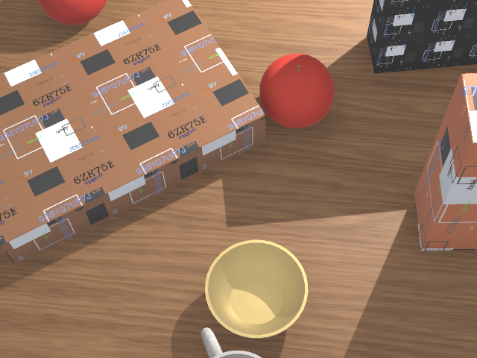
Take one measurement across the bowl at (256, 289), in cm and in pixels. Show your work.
Real size ~ 9.9 cm
Edge pixels: (205, 289), (307, 289)
Size in the image = 307 - 205 = 102 px
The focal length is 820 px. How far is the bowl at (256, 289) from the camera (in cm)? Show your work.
Depth = focal length * real size / size in the image = 820 * 9.9 / 102 = 79.6 cm
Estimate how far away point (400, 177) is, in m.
0.893
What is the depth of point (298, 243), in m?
0.860
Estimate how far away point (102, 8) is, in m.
0.974
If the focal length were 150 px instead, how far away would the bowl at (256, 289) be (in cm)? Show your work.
Depth = focal length * real size / size in the image = 150 * 9.9 / 102 = 14.6 cm
